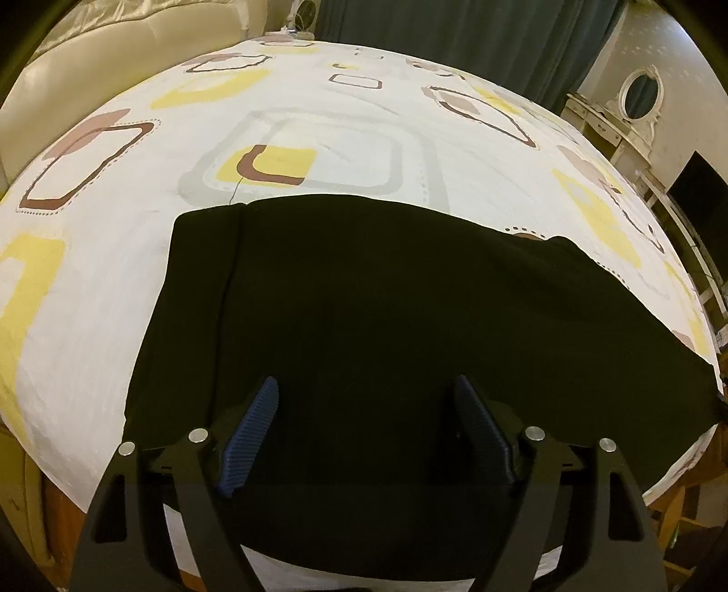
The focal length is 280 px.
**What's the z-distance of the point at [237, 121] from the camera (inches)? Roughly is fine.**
11 inches.

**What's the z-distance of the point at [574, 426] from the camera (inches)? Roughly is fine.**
5 inches.

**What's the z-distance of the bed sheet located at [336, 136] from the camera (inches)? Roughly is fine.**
11 inches.

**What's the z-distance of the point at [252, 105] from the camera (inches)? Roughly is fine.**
12 inches.

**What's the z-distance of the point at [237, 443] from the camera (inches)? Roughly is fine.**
3 inches.

